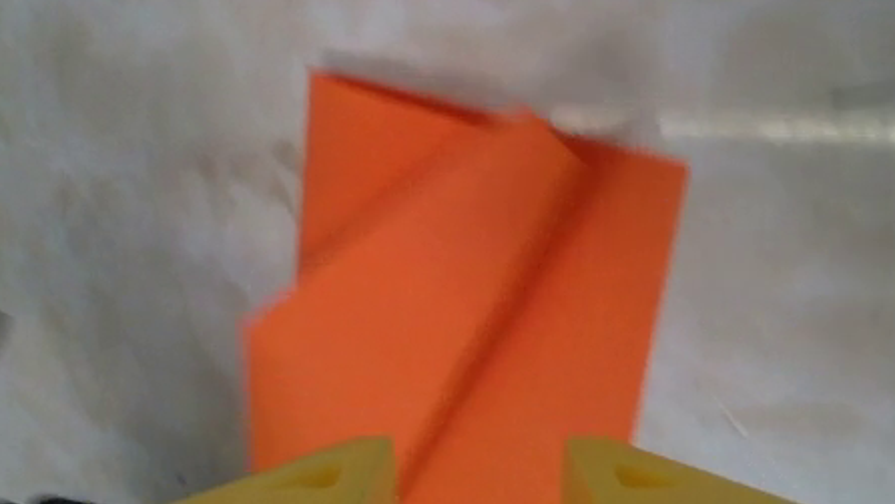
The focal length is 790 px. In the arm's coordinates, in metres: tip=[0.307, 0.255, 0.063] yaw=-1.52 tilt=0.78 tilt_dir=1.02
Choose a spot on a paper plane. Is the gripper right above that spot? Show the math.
Paper plane: at (496, 266)
Going straight down, the gripper lands at: (684, 367)
Error right in the picture: about -0.037 m
Error up in the picture: about 0.015 m
Picture right, in the arm's axes = (cos(yaw), sin(yaw)) = (cos(-1.52), sin(-1.52)) = (0.051, -0.999)
Picture up, in the arm's axes = (-sin(yaw), cos(yaw)) = (0.999, 0.051)
Move = error right * picture right + error up * picture up = -0.037 * (0.051, -0.999) + 0.015 * (0.999, 0.051) = (0.013, 0.038) m
Goal = tip + move = (0.307, 0.255) + (0.013, 0.038) = (0.320, 0.293) m
Distance to move = sqrt(0.013^2 + 0.038^2) = 0.040 m
Lined up (within 0.02 m)? 0.040 >= 0.02, so no
